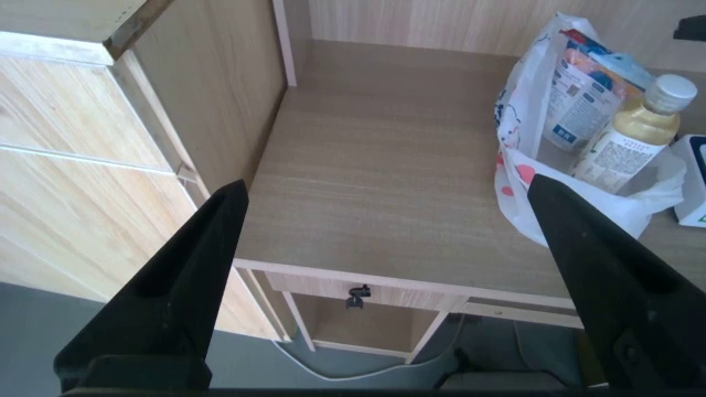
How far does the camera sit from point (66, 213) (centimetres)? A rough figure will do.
51
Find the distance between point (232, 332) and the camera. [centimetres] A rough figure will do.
102
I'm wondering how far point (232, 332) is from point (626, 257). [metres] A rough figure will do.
1.07
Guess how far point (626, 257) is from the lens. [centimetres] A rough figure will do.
9
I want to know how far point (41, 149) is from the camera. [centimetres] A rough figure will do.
38
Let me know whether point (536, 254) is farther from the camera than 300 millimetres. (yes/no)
yes
